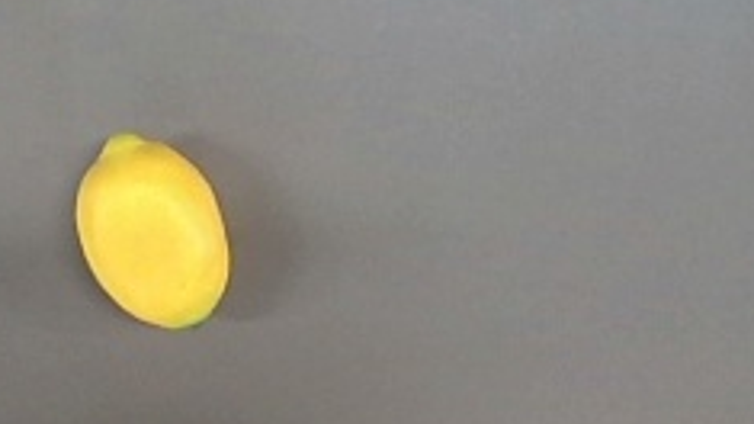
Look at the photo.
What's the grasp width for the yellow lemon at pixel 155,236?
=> roughly 6 cm
